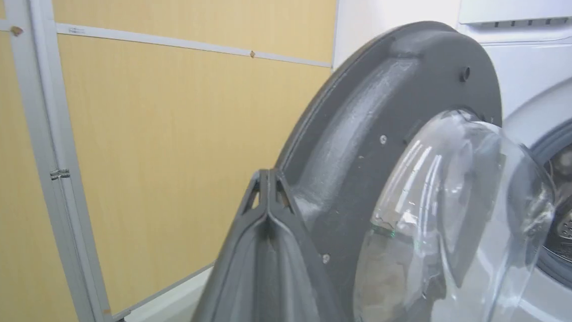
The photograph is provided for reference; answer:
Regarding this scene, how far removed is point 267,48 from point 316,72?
320 millimetres

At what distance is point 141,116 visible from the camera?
1.850ft

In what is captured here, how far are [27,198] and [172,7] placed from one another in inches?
20.33

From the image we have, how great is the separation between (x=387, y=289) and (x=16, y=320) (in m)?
0.711

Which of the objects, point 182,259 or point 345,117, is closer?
point 345,117

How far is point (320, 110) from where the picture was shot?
7.14 inches

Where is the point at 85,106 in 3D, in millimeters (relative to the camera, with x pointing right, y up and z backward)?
(-412, 112, -472)

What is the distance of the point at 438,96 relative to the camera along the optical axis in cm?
22.8

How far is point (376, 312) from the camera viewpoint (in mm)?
226

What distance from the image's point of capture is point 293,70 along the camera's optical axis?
0.964 metres

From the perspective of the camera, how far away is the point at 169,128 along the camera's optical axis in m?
0.626

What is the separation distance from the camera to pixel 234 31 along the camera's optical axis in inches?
28.34

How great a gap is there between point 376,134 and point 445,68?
10.8 centimetres

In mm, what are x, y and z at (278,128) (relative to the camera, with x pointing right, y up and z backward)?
(-33, 124, -965)

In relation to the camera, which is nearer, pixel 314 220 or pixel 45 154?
pixel 314 220

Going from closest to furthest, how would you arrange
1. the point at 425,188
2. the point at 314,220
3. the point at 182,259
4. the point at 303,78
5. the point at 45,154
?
the point at 314,220 < the point at 425,188 < the point at 45,154 < the point at 182,259 < the point at 303,78

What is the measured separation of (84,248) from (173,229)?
0.223 metres

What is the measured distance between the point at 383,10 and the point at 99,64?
1.050 meters

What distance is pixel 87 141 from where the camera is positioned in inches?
19.15

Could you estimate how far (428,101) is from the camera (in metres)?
0.221

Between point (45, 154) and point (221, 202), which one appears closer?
point (45, 154)

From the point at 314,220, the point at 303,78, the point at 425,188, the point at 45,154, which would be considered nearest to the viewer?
the point at 314,220

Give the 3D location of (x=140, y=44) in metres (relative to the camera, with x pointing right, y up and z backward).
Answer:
(-0.328, 0.264, -0.529)
